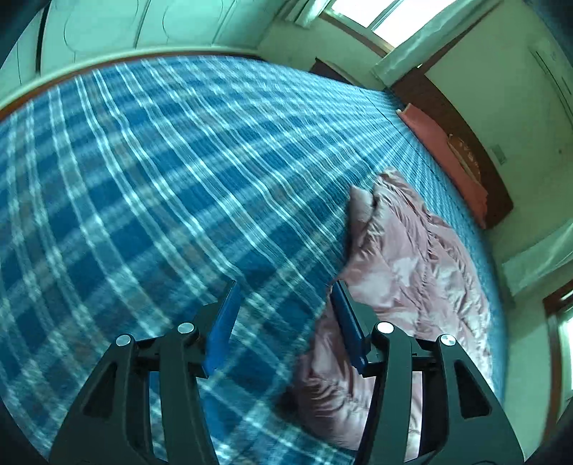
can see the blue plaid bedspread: Yes.
